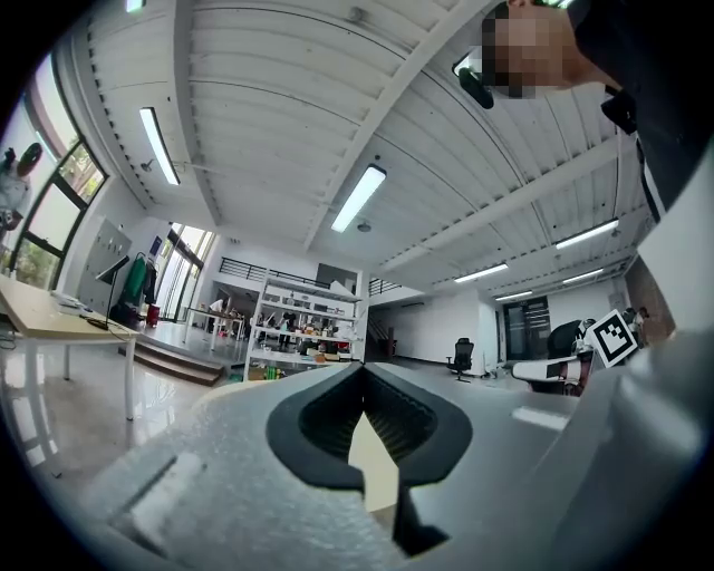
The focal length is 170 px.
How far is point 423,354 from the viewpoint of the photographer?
5402mm

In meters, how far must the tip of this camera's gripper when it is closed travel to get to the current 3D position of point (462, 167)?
2.146

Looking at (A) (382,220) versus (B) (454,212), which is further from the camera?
(A) (382,220)

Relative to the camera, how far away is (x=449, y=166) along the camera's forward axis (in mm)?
1492

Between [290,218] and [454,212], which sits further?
[290,218]

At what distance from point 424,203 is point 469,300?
12.752 ft

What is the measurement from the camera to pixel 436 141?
4.112 feet

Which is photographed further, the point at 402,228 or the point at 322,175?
the point at 402,228

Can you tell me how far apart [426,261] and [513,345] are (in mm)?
4797

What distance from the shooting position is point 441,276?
4253 millimetres

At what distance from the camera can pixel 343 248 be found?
3.456 m

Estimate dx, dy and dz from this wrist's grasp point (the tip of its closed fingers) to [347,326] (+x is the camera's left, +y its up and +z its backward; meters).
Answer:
(0.261, -0.768, -2.812)

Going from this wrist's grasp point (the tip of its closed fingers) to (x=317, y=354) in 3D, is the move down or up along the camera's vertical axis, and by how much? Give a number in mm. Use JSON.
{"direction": "down", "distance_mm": 1238}

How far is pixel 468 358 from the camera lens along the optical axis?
3.519 m

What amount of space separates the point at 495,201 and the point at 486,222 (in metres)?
0.313

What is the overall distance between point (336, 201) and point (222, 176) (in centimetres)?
168.8

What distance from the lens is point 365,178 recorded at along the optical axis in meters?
1.443

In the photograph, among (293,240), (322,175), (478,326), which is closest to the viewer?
(322,175)

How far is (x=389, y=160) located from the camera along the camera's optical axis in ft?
5.089

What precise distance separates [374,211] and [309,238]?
1.229m

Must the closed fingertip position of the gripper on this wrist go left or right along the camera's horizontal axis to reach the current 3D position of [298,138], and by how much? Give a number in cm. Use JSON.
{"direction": "left", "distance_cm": 64.9}

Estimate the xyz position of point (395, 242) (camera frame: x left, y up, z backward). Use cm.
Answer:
(-63.1, 70.5, -308.0)

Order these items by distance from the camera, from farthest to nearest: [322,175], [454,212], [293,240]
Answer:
1. [293,240]
2. [454,212]
3. [322,175]

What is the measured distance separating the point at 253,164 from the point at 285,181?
0.450m

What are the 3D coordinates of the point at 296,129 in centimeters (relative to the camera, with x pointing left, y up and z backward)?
(63.7, 146.2, -124.9)

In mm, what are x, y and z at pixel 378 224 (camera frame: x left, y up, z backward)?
(-274, 897, -2640)

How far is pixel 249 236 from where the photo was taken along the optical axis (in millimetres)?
2871
